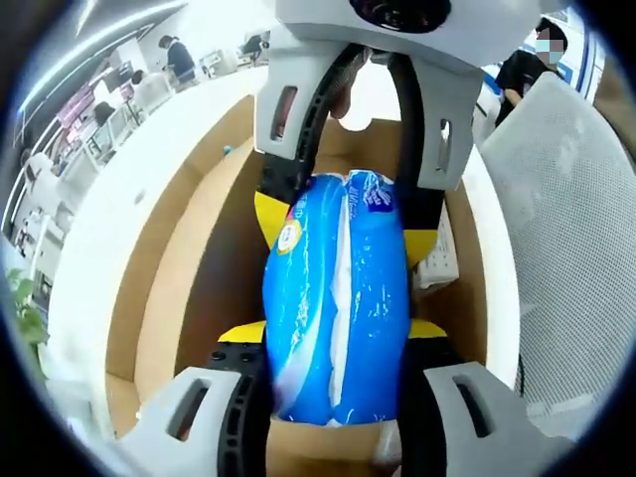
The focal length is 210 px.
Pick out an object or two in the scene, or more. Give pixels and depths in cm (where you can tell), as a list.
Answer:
- open box (160, 298)
- blue pack (338, 298): 8.5 cm

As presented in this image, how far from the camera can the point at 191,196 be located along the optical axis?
9.13 inches

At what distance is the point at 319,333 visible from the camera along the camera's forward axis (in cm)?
7.7

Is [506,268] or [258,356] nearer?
[258,356]

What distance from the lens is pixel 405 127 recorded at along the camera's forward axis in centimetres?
8.3

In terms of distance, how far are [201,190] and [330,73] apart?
0.682 feet

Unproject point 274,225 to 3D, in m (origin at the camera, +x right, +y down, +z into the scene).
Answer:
(-0.029, -0.004, 0.116)

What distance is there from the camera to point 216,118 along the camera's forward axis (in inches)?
15.32

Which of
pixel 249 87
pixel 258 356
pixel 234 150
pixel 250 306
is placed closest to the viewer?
pixel 258 356

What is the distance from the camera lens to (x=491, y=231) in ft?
0.63

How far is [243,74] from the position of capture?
1.971ft

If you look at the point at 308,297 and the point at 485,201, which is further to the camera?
the point at 485,201

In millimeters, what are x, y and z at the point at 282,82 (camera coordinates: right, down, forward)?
(-19, -64, 73)

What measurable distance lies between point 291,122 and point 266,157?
0.075 feet

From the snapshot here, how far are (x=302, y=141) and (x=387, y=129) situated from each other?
107 mm

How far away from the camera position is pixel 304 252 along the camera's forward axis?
9.6 centimetres

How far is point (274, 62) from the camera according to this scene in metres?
0.07

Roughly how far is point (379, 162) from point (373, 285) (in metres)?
0.14
